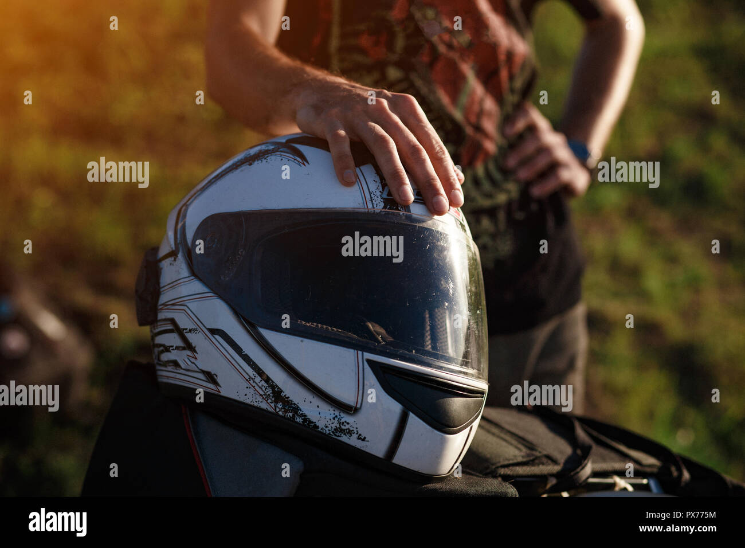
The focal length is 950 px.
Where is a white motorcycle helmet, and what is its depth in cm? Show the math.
Position in the image: (321, 309)
Edges: (169, 217), (482, 404)
Size in the image = sqrt((482 - 169)^2 + (404 - 217)^2) = 365 px
True size ≈ 29.6 cm
Depth = focal length * true size / size in the image = 950 * 29.6 / 365 = 77.0 cm
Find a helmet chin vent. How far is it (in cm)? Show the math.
Position in the image: (431, 396)
Edges: (367, 362), (477, 416)
Size in the image = sqrt((477 - 367)^2 + (416 - 362)^2) = 123 px
True size ≈ 9.8 cm
Depth = focal length * true size / size in the image = 950 * 9.8 / 123 = 75.7 cm
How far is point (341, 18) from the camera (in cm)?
90.3
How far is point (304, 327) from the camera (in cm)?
76.1
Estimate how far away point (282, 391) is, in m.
0.764
